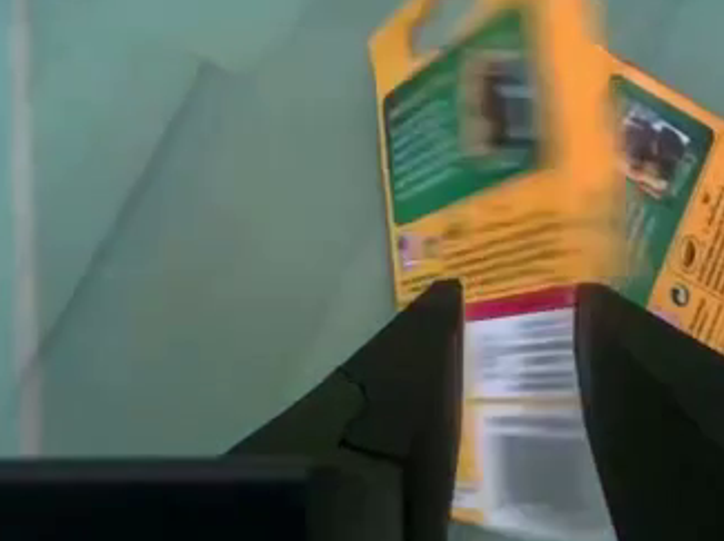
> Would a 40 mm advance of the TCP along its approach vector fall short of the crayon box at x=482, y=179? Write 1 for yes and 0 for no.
0
